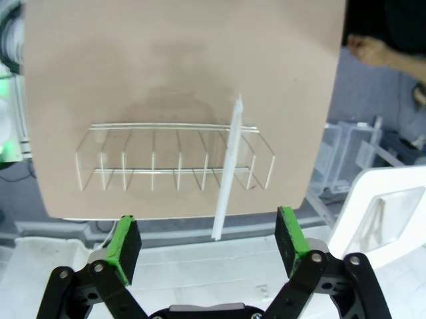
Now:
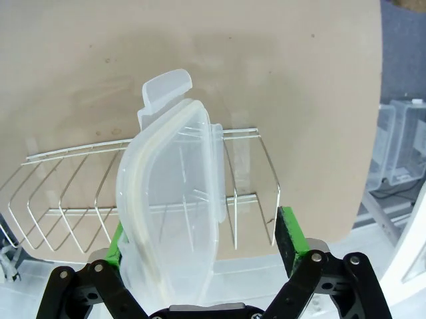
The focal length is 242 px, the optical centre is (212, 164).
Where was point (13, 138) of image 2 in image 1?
[82, 108]
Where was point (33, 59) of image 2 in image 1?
[123, 55]
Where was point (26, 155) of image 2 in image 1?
[92, 123]
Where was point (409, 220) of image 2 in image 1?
[343, 206]
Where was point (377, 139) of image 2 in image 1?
[323, 153]
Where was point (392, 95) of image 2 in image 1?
[340, 117]
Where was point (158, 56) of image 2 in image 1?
[211, 78]
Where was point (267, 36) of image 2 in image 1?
[271, 78]
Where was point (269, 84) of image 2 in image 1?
[267, 104]
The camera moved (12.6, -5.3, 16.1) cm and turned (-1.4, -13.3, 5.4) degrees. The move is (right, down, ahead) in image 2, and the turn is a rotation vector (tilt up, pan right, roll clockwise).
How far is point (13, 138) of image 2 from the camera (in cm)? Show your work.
In image 1: (82, 108)
Lens distortion: too large to triangulate
Estimated depth: about 24.4 cm
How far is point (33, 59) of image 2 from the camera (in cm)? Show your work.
In image 1: (123, 55)
Lens distortion: too large to triangulate
Estimated depth: about 20.1 cm
